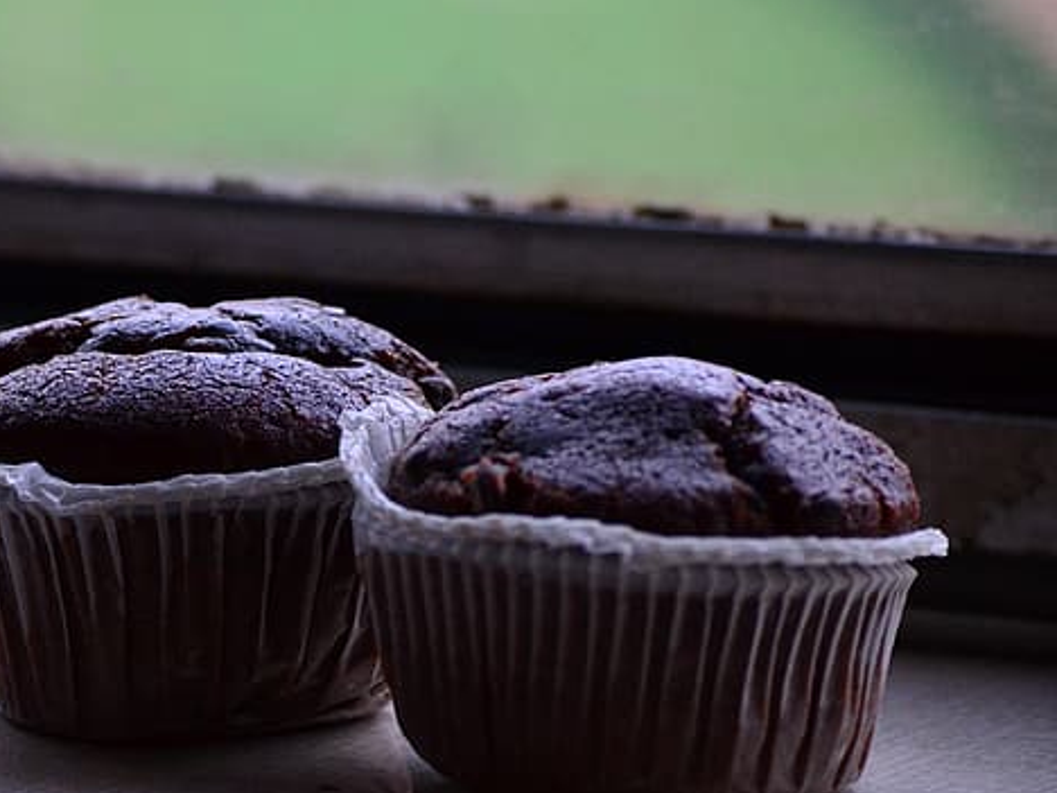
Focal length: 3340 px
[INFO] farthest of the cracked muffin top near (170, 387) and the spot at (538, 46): the spot at (538, 46)
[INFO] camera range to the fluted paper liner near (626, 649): 385 mm
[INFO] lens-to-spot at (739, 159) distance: 515 mm
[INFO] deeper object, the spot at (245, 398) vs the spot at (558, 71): the spot at (558, 71)
